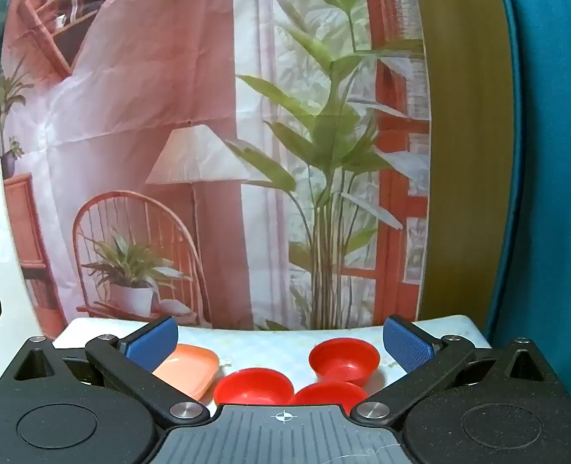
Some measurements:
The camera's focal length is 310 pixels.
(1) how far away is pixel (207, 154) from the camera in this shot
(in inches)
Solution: 26 inches, roughly.
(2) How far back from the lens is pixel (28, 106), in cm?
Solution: About 66 centimeters from the camera.
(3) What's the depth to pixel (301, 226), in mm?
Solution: About 671 millimeters.
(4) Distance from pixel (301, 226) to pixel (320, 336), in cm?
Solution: Looks like 24 centimeters.
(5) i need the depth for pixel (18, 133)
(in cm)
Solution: Close to 69 centimeters.
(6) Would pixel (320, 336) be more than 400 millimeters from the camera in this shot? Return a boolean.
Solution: true
